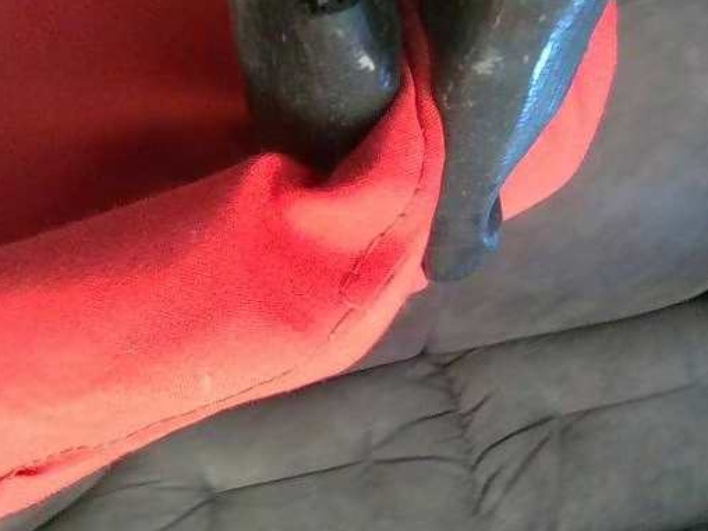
(1) I'm trying to tell which is farther from the camera, the spot at (x=64, y=422) or the spot at (x=407, y=358).
Solution: The spot at (x=407, y=358).
(2) I'm trying to tell which is farther from the camera, the spot at (x=358, y=294) or the spot at (x=675, y=60).
Solution: The spot at (x=675, y=60).
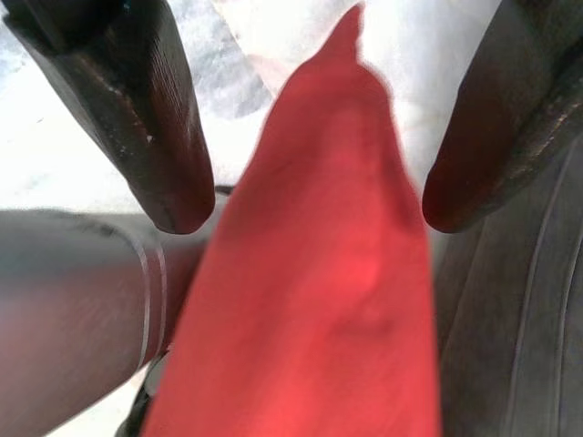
(3) I'm trying to tell which is farther from the camera, the spot at (x=218, y=43) or the spot at (x=503, y=196).
Solution: The spot at (x=218, y=43).
(4) I'm trying to tell which is farther from the camera, the spot at (x=18, y=161) or the spot at (x=521, y=279).
Solution: The spot at (x=18, y=161).
